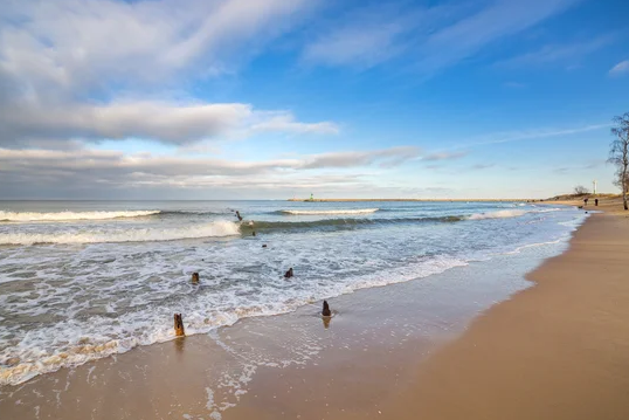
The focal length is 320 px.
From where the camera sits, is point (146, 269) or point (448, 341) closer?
point (448, 341)

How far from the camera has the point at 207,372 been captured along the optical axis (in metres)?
4.09

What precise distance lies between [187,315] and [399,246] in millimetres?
11742

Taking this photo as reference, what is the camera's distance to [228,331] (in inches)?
217

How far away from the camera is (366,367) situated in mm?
4163

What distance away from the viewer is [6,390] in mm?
3703

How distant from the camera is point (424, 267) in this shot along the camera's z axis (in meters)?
10.7

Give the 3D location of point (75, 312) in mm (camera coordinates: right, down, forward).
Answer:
(-4808, 2074, 6322)

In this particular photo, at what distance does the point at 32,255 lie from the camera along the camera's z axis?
40.3 ft

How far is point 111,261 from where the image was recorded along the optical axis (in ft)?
37.7

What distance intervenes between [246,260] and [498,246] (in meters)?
11.7

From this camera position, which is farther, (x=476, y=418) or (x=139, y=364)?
(x=139, y=364)

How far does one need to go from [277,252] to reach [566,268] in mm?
10245

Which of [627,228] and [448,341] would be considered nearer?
[448,341]

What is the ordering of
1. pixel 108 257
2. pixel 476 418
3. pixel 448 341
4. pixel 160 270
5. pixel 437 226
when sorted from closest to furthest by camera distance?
pixel 476 418 < pixel 448 341 < pixel 160 270 < pixel 108 257 < pixel 437 226

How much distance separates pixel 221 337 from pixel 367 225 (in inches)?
957

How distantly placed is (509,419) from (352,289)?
5.19 metres

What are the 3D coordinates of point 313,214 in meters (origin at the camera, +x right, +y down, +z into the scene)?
(-0.14, 0.66, 42.11)

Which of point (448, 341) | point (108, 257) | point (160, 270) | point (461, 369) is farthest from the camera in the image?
point (108, 257)

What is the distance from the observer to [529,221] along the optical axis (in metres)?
30.0

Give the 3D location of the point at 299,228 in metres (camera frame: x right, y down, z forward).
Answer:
(-1.18, 1.49, 25.01)

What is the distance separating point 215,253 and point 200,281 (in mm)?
4827

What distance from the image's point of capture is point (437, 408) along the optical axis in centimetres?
330
